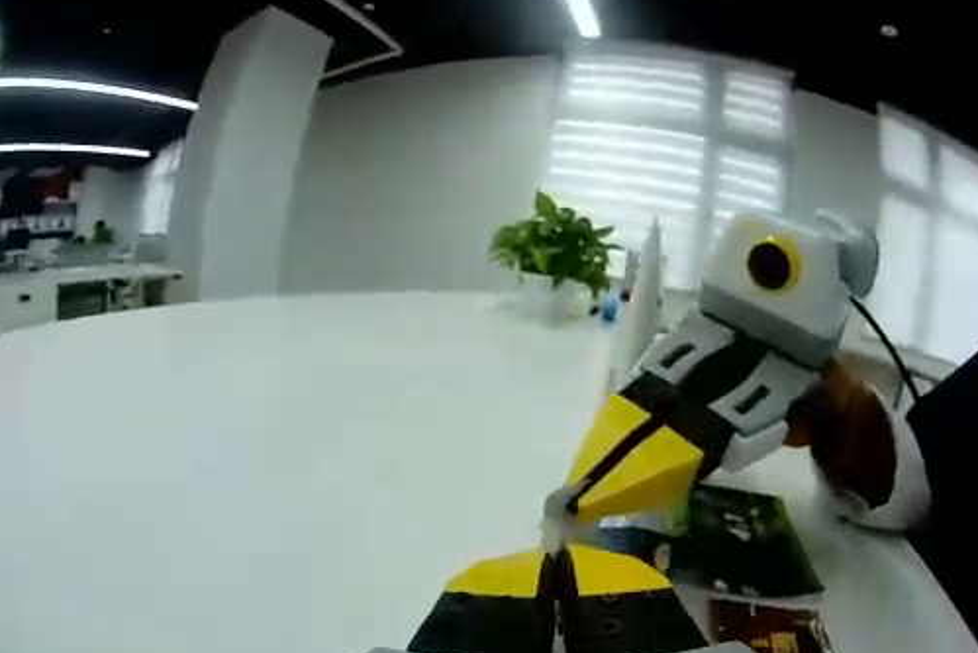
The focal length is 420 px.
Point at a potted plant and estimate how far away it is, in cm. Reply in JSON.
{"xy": [555, 250], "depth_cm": 106.9}
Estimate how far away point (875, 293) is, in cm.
197.7
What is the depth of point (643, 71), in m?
2.22
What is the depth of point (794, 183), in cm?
207.0
